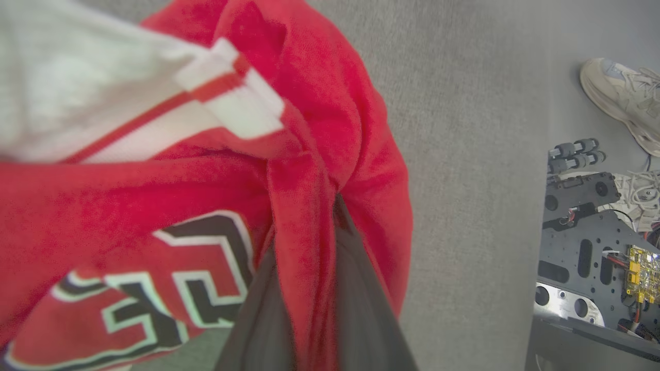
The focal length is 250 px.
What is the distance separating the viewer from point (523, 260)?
0.157m

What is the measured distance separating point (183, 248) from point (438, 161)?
14.3 centimetres

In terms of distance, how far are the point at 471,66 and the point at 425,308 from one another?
16.8cm

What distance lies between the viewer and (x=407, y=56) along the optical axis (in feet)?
0.562

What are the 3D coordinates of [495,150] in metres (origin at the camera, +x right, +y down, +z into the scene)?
(0.113, -0.019, 0.170)

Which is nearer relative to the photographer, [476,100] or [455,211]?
[455,211]

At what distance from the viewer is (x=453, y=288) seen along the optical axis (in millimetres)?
143

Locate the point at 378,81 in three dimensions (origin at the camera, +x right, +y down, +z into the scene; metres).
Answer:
(0.031, -0.062, 0.162)

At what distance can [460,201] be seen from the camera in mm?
156

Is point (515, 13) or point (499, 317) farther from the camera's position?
point (515, 13)

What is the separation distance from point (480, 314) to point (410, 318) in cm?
4.5

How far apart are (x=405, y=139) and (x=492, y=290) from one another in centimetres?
10.6

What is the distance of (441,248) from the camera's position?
14.6 centimetres

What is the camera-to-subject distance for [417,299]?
0.137 meters

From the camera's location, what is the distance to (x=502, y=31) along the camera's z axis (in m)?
0.198

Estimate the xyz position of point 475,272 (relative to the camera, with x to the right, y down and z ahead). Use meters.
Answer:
(0.087, 0.057, 0.148)

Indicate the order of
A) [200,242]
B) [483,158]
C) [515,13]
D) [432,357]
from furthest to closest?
[515,13] > [483,158] > [432,357] > [200,242]

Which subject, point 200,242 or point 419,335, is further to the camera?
point 419,335

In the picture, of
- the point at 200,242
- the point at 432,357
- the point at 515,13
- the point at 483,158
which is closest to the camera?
the point at 200,242

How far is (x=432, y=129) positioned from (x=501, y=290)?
0.108 meters

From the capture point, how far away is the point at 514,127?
7.00 inches

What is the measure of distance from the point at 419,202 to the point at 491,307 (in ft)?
0.250

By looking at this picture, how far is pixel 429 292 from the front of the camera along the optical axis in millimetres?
139
